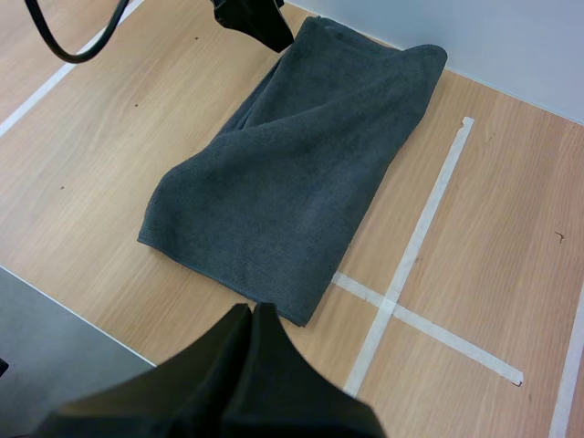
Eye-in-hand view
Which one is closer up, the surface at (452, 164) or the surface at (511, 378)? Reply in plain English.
Should be the surface at (511, 378).
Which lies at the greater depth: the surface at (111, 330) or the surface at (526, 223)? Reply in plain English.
I think the surface at (526, 223).
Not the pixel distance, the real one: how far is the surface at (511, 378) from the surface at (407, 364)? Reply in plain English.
Somewhere around 9.1 cm.
